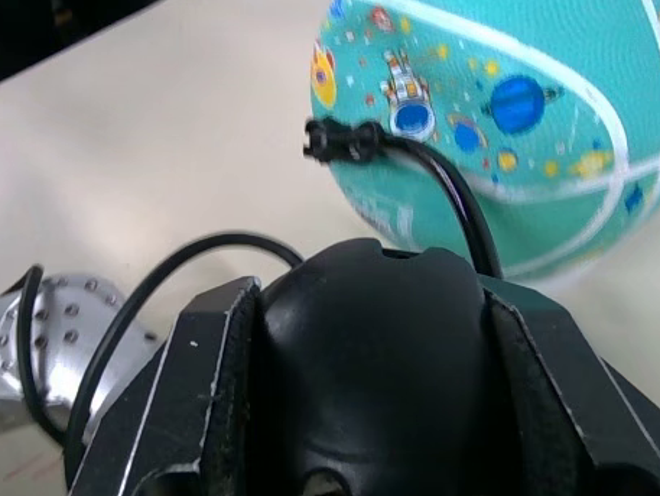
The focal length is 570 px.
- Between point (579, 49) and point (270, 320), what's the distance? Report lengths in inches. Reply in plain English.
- That's roughly 6.4 in.
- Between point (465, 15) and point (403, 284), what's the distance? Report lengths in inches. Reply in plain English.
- That's roughly 5.9 in.
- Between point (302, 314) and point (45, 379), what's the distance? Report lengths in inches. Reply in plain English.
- That's roughly 7.1 in.
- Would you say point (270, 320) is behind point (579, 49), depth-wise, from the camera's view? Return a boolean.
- False
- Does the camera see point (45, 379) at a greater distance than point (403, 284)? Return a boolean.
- True
